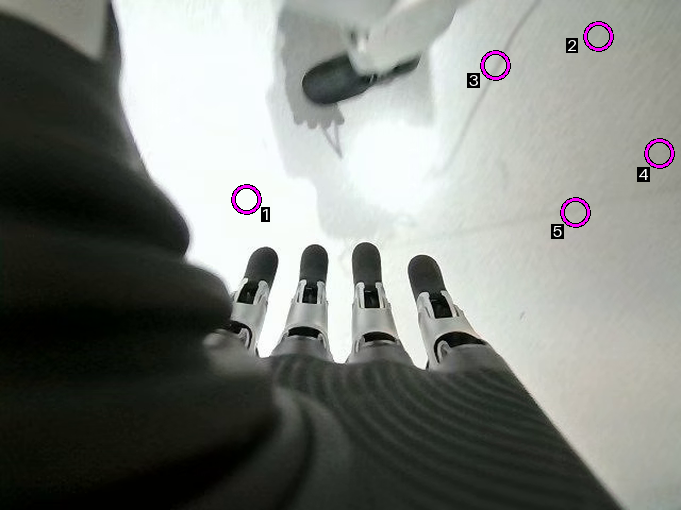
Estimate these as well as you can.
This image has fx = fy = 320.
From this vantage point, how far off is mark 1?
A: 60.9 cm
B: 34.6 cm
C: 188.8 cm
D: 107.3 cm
A

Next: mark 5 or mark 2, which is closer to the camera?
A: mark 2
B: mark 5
A

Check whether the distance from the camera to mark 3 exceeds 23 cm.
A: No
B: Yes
B

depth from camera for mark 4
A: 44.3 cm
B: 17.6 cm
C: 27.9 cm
A

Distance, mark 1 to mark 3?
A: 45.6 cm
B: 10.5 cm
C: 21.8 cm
A

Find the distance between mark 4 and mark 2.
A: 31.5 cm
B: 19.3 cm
B

